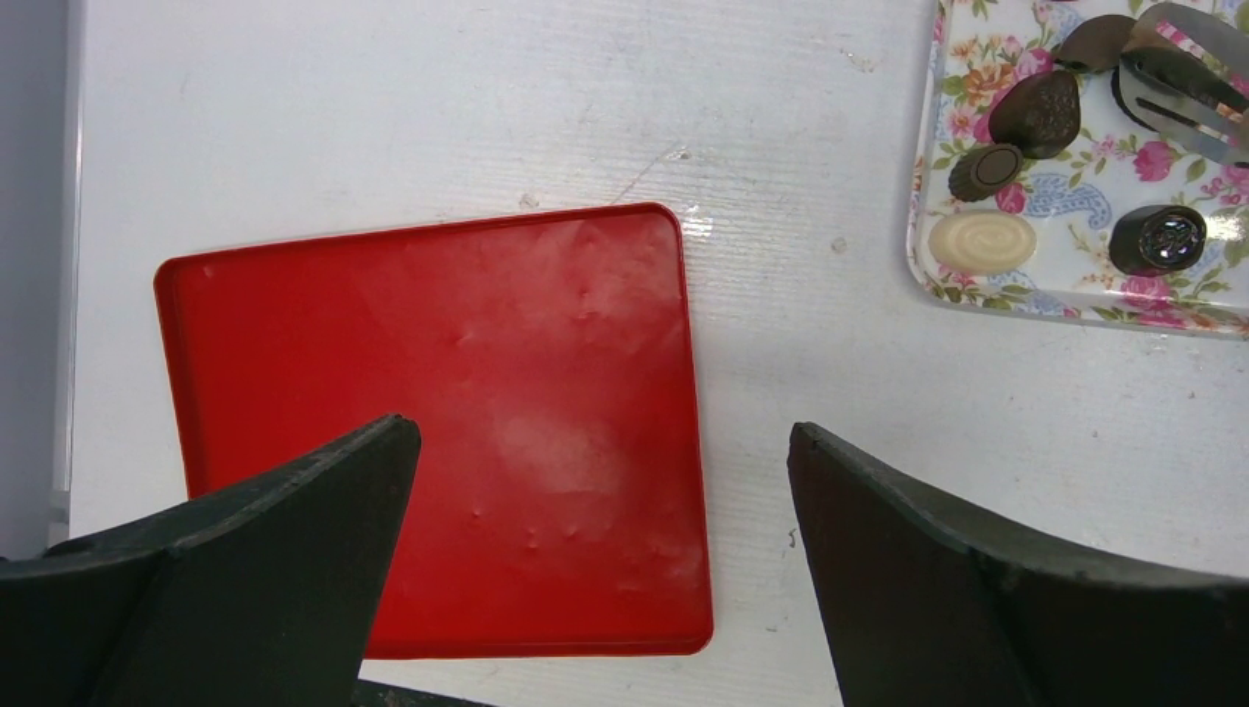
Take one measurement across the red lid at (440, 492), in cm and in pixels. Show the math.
Physical size ≈ 20.6 cm
Endpoints: (415, 229), (456, 656)
Size in pixels = √((456 − 415)² + (656 − 229)²) = 429 px
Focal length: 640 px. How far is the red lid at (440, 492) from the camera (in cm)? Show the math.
Distance from the camera = focal length × physical size ÷ size in pixels = 640 × 20.6 ÷ 429 = 30.7 cm
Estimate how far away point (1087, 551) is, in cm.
7.6
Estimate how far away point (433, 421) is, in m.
0.301
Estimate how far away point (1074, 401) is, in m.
0.267
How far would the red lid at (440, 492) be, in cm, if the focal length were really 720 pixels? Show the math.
Distance from the camera = focal length × physical size ÷ size in pixels = 720 × 20.6 ÷ 429 = 34.6 cm
